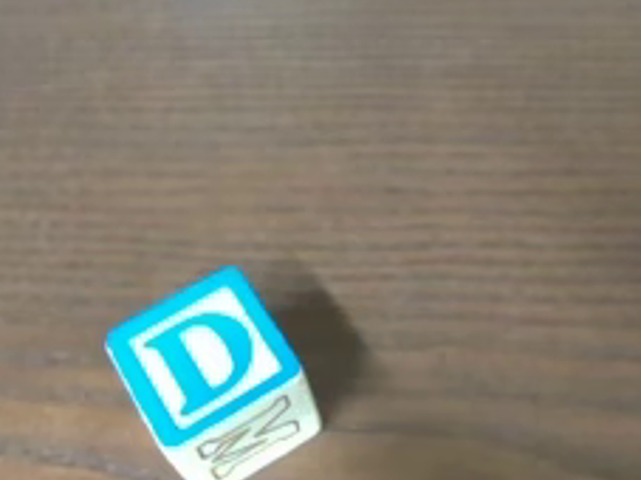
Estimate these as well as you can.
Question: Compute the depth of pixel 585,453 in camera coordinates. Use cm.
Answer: Looks like 19.0 centimetres.

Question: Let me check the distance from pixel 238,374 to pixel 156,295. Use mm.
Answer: My estimate is 54 millimetres.

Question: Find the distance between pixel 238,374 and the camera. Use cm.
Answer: It's about 17.8 centimetres away.

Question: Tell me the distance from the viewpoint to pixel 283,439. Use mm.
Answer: 193 millimetres.

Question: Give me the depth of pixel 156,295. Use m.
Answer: It's about 0.225 metres away.

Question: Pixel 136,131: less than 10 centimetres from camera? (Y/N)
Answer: N

